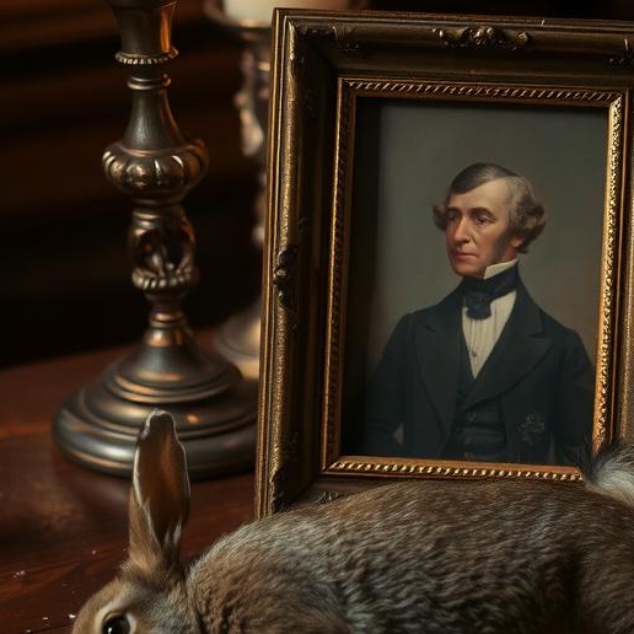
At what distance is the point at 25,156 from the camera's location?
81.8 inches

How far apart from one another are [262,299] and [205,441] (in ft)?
0.54

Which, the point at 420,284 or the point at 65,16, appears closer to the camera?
the point at 420,284

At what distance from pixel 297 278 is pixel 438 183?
0.10 meters

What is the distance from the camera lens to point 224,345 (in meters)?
1.41

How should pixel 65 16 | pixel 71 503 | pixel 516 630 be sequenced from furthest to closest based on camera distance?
pixel 65 16 → pixel 71 503 → pixel 516 630

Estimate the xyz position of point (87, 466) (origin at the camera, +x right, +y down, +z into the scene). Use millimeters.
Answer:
(-151, 98, 1253)

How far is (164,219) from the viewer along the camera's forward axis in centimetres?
123

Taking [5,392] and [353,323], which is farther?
[5,392]

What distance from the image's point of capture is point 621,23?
3.44ft

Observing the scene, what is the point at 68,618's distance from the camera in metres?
1.08

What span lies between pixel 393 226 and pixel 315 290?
0.06 meters

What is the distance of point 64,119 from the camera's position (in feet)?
6.78

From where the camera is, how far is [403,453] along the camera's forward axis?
3.55 ft

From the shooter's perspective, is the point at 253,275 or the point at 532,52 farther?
the point at 253,275

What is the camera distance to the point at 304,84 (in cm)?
108

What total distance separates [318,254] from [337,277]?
16mm

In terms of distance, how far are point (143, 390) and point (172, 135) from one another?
170 millimetres

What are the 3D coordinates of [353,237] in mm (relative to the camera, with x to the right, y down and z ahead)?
(21, -45, 1088)

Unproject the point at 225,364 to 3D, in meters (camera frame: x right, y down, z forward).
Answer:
(-0.06, 0.03, 1.29)

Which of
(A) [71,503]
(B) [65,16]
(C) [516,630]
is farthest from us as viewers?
(B) [65,16]

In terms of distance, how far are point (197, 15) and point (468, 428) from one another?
3.52ft

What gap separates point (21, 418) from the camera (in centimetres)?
133
